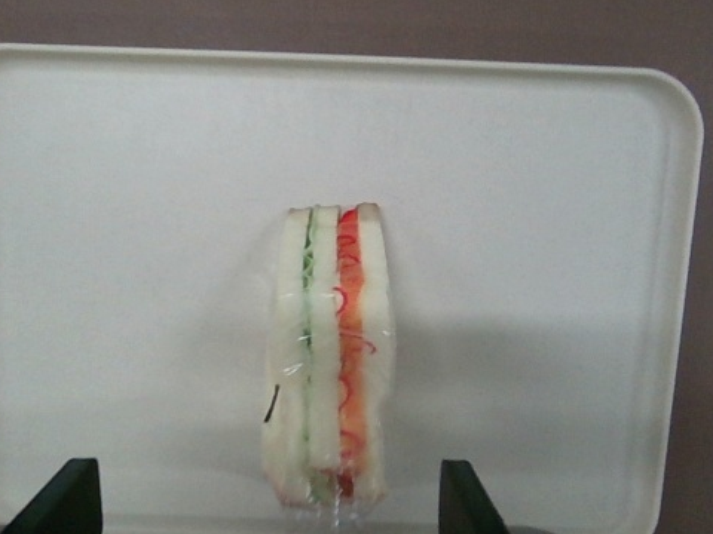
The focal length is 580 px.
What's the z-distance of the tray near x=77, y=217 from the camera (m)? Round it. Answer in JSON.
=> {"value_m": 0.29}
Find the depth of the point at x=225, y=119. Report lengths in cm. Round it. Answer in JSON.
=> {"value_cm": 29}
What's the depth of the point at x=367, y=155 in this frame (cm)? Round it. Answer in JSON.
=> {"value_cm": 29}
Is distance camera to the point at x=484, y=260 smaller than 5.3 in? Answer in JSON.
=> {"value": false}
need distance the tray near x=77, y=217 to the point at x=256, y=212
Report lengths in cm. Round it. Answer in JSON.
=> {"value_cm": 9}
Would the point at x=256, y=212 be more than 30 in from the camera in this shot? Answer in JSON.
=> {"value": false}
